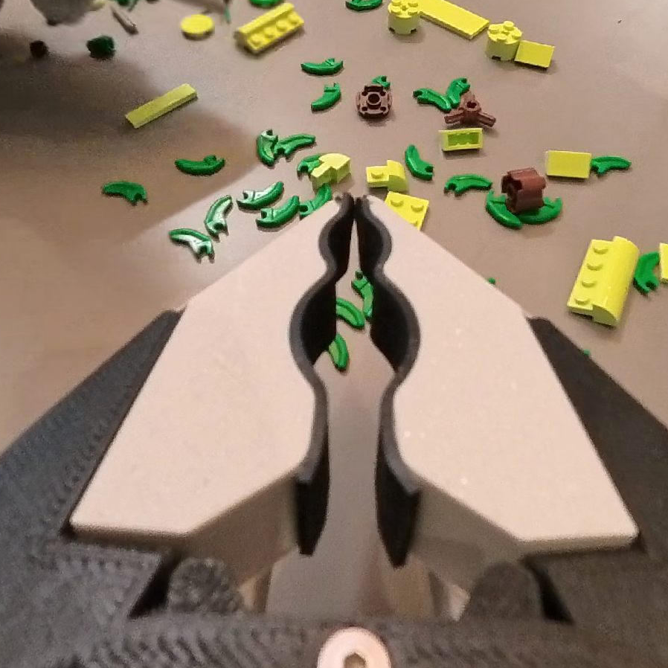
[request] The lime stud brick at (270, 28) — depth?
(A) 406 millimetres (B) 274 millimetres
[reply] B
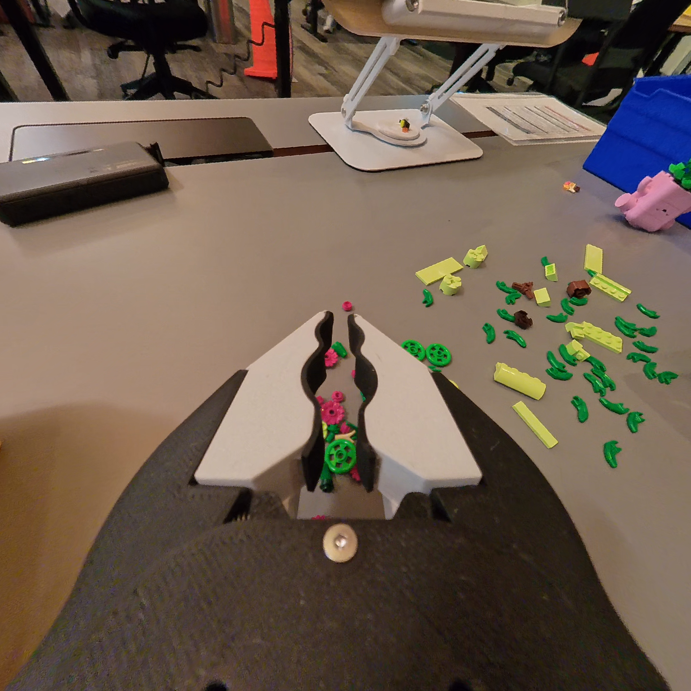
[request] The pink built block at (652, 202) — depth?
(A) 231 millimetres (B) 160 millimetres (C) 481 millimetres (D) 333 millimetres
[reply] D
